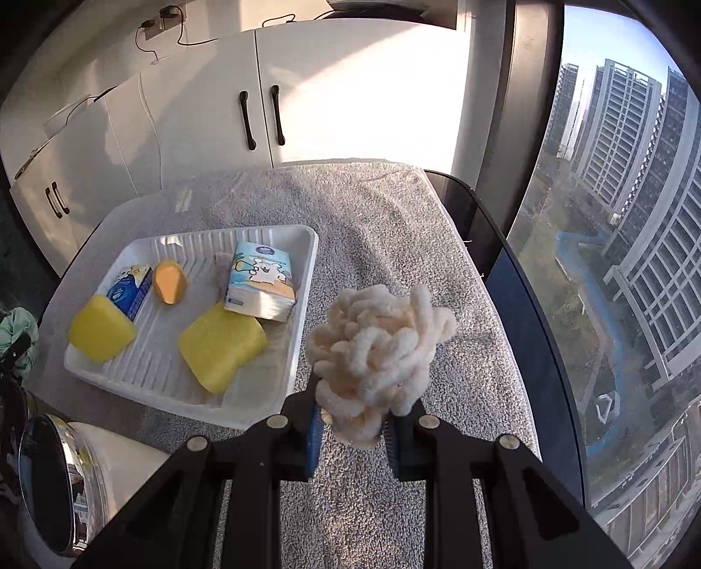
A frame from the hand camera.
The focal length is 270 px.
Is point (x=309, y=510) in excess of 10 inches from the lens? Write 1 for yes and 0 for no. 0
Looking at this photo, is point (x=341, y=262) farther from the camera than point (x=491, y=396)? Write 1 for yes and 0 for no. 1
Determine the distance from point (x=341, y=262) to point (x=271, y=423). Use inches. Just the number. 8.2
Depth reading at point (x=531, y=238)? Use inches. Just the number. 23.5
